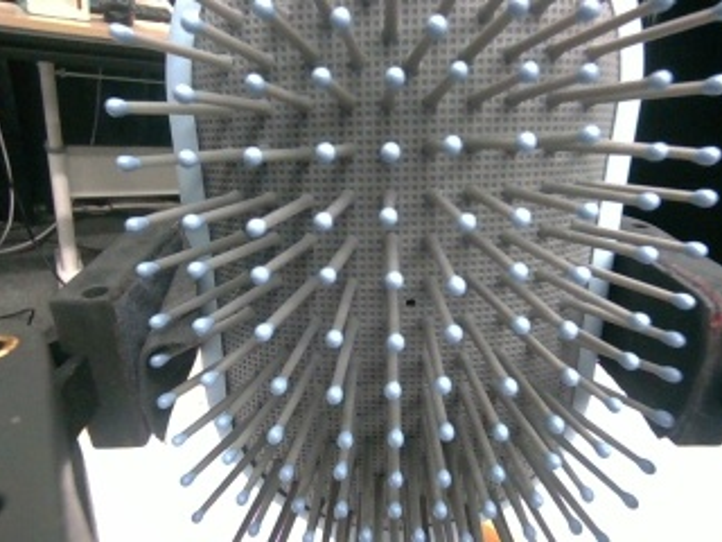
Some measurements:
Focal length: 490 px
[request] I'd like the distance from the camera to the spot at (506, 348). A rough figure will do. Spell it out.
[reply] one hundred one millimetres
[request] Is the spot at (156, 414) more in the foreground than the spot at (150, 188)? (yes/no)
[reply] yes
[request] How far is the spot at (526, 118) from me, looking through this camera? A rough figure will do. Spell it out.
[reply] ninety millimetres
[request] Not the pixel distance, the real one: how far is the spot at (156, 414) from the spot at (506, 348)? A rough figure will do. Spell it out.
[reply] sixty-seven millimetres
